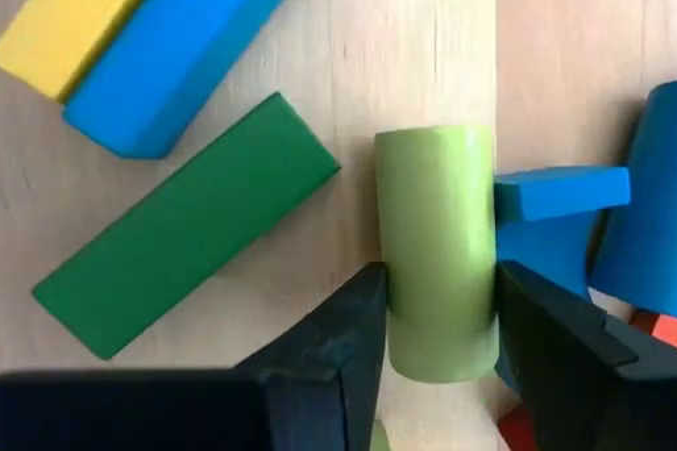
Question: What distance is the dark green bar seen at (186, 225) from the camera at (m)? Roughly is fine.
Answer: Seen from the camera, the dark green bar seen at (186, 225) lies at a depth of 0.10 m.

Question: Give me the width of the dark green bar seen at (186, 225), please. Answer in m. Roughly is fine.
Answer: A grasp on the dark green bar seen at (186, 225) requires a jaw opening of about 0.02 m.

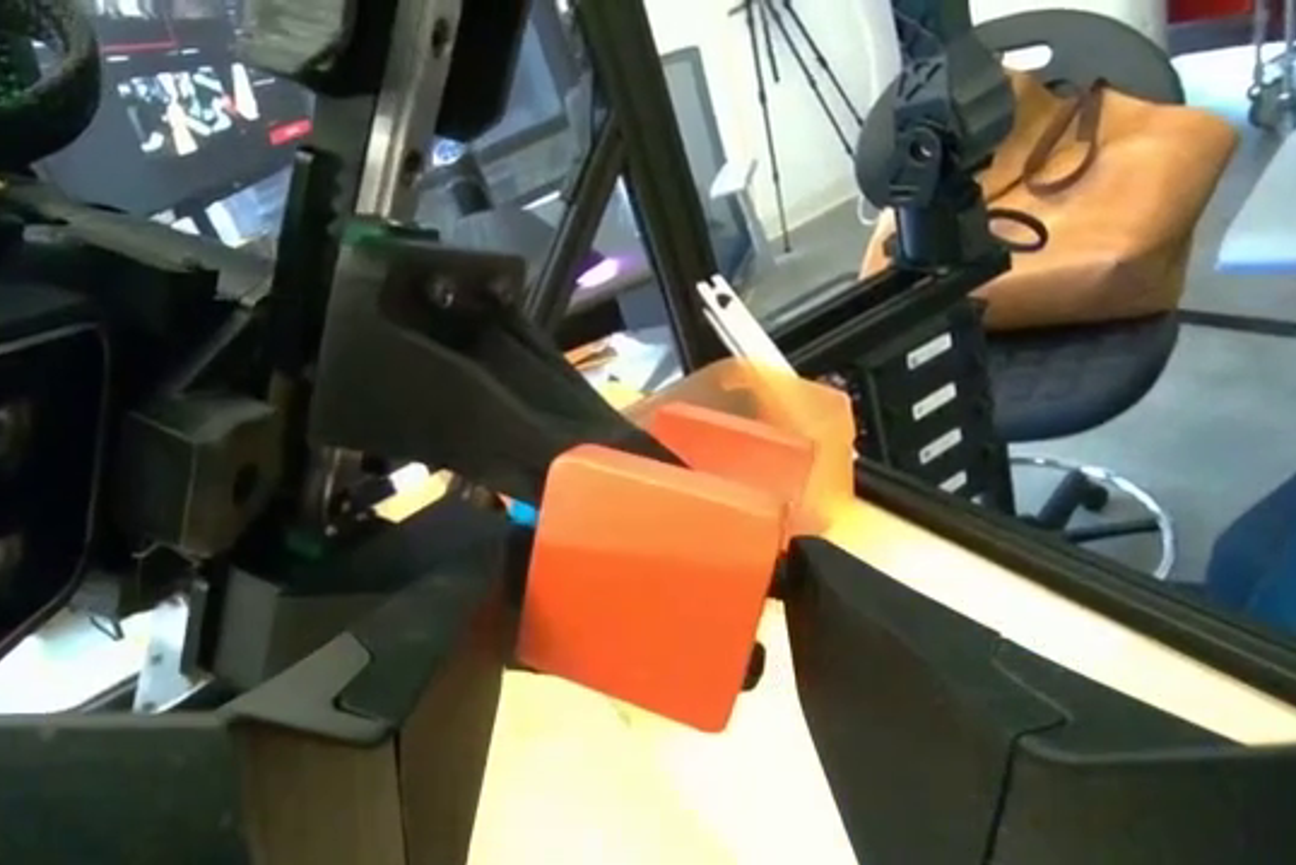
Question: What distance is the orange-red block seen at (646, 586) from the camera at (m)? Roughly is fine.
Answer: Seen from the camera, the orange-red block seen at (646, 586) lies at a depth of 0.10 m.

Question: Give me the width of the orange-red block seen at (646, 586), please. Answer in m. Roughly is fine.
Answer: A grasp on the orange-red block seen at (646, 586) requires a jaw opening of about 0.03 m.

